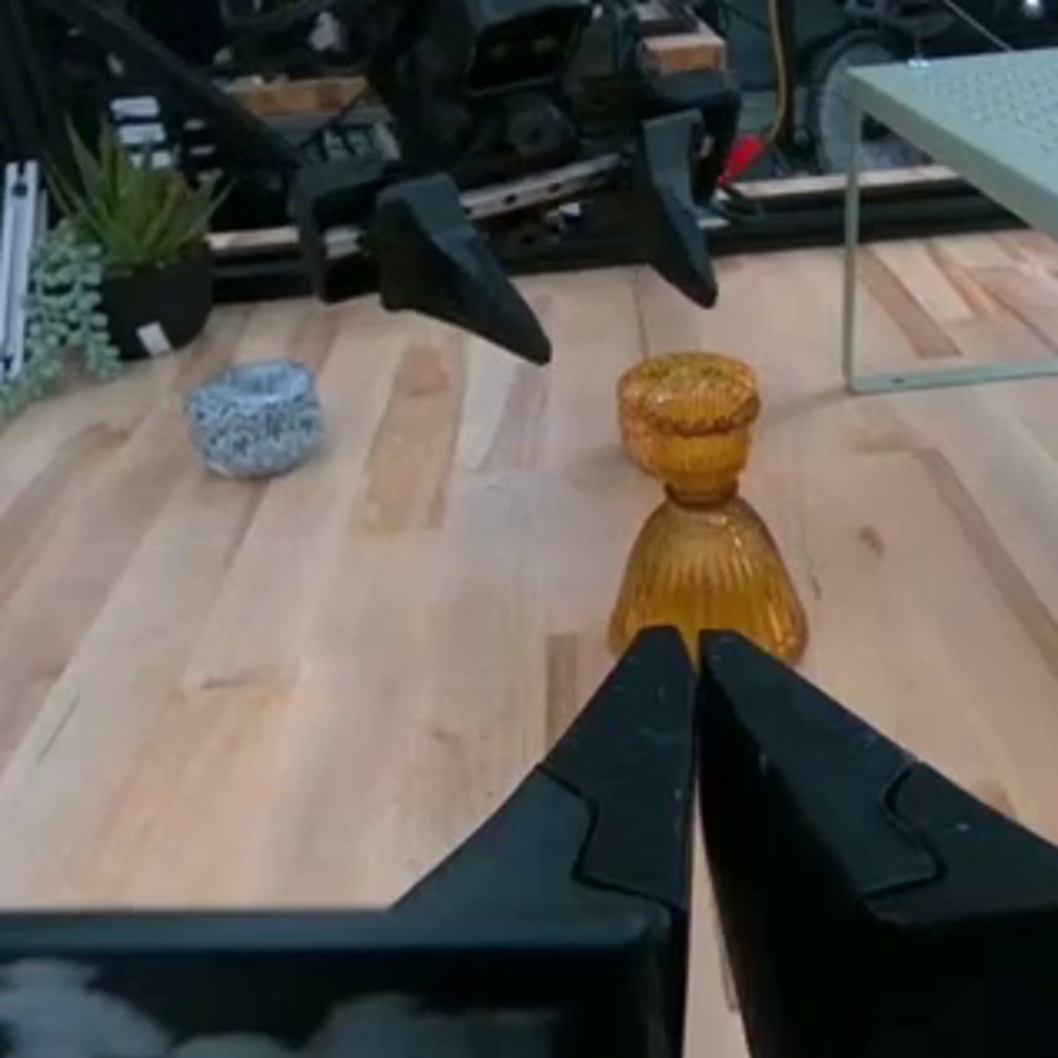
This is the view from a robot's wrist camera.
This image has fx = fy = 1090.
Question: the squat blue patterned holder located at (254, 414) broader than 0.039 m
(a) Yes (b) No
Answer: a

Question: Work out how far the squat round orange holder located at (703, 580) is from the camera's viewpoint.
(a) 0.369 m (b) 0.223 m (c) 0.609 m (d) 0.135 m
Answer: a

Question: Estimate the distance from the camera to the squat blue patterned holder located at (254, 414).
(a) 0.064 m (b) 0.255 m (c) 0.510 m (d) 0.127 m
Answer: c

